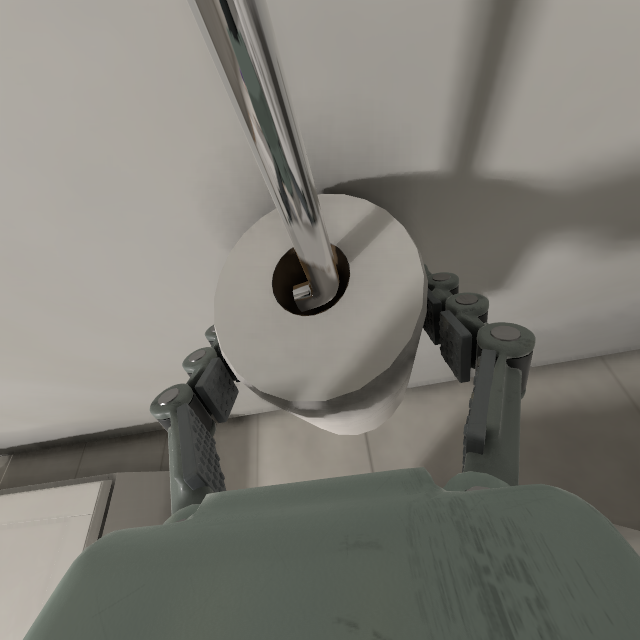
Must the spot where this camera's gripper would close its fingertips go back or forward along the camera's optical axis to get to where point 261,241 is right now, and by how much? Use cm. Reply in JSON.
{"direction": "back", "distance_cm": 2.4}

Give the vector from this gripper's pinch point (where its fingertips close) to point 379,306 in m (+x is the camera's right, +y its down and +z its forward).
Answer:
(0.017, 0.001, -0.056)

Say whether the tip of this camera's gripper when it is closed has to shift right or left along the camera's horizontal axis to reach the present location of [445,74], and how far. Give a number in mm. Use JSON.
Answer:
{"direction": "right", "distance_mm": 50}

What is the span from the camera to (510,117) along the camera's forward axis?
12.9 cm

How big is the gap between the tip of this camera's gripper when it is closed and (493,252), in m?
0.163

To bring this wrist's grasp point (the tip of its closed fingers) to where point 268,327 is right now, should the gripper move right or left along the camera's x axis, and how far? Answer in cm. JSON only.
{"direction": "left", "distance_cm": 2.5}

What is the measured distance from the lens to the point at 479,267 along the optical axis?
0.231m

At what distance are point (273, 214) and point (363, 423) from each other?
116 millimetres

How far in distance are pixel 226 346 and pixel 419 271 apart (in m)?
0.079

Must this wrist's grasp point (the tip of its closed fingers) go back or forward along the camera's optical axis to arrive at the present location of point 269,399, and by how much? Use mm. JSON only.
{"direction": "back", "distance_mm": 61}

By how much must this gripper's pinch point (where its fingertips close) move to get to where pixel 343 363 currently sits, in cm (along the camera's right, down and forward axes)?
(0.3, 2.1, -6.3)

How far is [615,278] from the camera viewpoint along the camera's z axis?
0.274 metres

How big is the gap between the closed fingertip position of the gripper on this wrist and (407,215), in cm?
8.7

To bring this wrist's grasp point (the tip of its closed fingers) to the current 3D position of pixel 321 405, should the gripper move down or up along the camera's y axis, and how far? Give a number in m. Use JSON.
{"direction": "down", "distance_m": 0.034}

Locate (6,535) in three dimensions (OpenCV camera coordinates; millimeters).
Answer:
(-537, 369, 443)

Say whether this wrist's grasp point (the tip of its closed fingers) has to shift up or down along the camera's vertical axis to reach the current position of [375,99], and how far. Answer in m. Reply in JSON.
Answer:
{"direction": "up", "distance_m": 0.094}

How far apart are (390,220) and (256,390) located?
0.089m

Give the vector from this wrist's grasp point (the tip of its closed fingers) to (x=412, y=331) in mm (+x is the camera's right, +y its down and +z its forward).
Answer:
(26, 10, -63)

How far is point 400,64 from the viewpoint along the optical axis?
107 millimetres

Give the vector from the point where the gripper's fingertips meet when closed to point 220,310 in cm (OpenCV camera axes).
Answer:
(-4.7, 0.2, -3.9)
